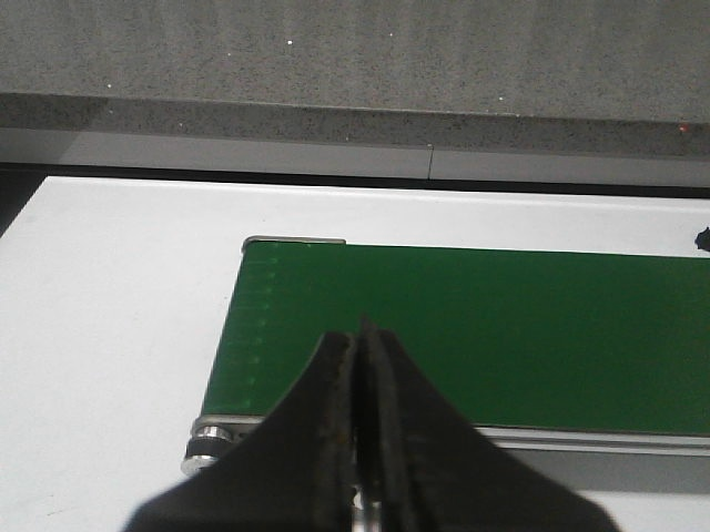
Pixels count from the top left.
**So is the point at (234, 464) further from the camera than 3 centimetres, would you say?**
yes

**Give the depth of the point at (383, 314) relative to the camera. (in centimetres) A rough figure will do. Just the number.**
37

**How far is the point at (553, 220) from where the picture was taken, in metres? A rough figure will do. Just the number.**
0.56

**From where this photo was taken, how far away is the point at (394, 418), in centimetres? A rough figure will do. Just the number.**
8

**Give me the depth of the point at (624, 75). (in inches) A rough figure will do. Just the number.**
24

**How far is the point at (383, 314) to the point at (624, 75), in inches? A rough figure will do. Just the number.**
17

